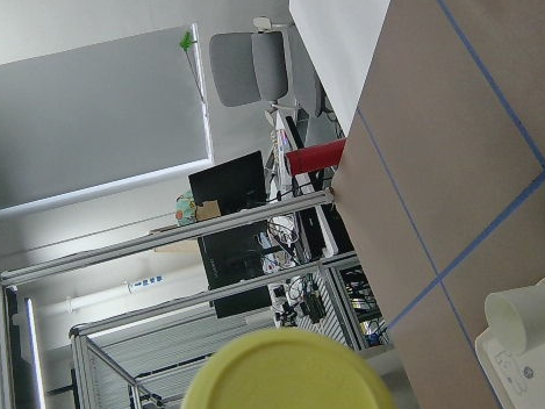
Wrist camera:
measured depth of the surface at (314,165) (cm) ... 139
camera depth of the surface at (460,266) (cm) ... 91
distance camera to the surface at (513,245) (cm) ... 75
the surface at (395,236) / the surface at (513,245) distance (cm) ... 40
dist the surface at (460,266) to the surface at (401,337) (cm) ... 42
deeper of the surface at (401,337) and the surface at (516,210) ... surface at (401,337)
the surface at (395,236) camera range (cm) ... 114
